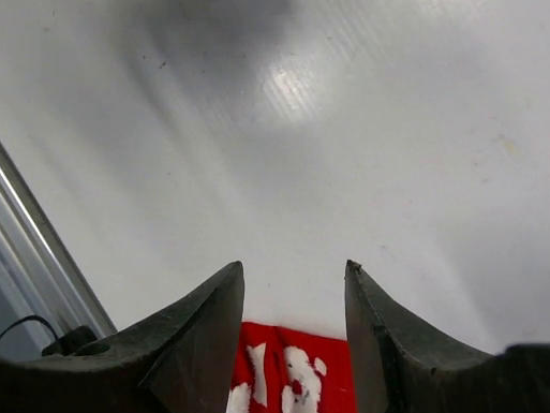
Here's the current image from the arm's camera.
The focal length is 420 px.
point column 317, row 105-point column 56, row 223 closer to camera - Point column 317, row 105
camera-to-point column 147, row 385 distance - 6.4 cm
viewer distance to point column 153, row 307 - 35.1 cm
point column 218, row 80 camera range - 28.2 cm
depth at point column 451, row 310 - 24.7 cm
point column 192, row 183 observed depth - 30.8 cm
